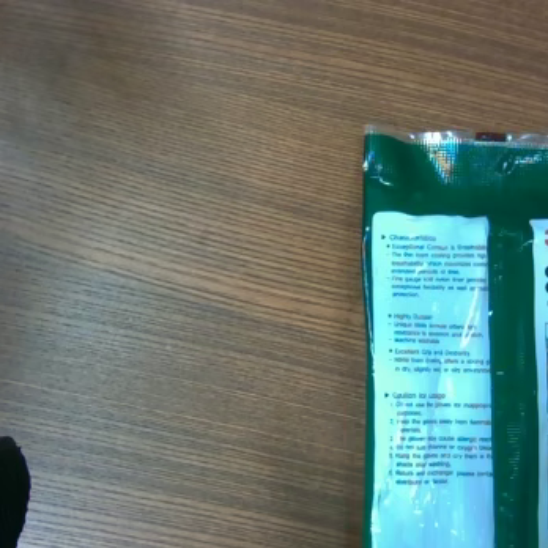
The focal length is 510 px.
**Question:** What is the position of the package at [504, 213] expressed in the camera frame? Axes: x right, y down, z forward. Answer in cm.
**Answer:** (9.7, -3.3, 23.5)

